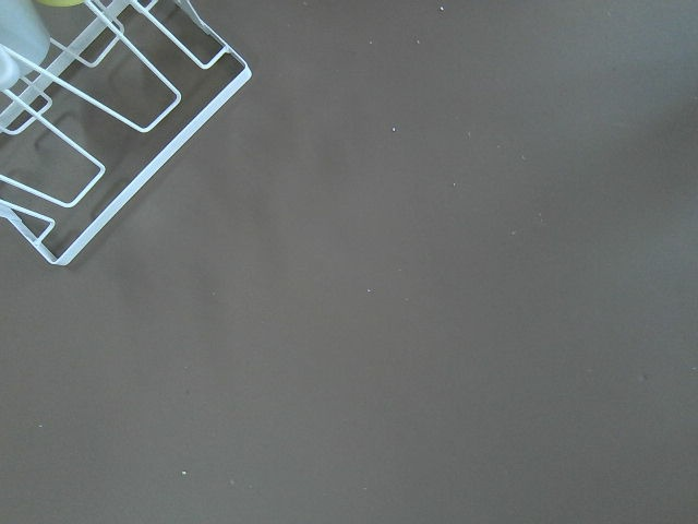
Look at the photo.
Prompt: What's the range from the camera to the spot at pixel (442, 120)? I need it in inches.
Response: 16.1 in.

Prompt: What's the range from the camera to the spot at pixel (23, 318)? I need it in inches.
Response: 16.4 in.

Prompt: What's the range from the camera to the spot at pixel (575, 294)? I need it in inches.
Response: 15.3 in.

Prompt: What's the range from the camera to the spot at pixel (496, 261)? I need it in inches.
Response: 15.6 in.

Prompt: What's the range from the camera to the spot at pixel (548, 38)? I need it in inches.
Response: 16.2 in.

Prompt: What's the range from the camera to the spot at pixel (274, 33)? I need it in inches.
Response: 16.8 in.

